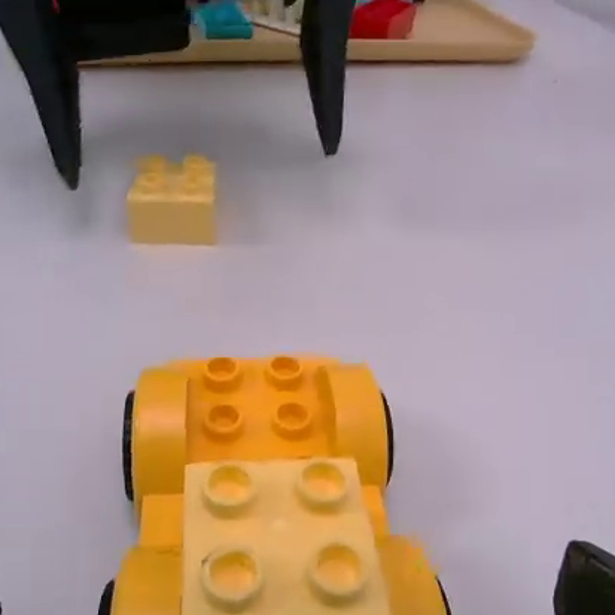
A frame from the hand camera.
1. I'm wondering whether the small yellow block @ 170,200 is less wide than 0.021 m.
Nope
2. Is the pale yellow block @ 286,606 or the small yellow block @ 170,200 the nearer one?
The pale yellow block
